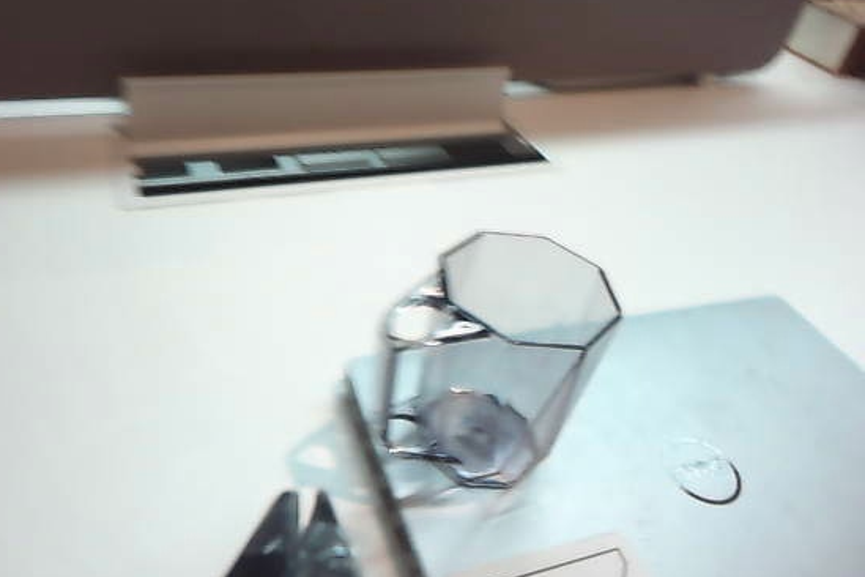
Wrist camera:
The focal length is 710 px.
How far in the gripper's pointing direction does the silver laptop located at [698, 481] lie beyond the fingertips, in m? 0.196
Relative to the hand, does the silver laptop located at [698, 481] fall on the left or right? right
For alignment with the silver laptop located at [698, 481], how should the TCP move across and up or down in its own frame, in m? right: 0.173, then down: 0.210
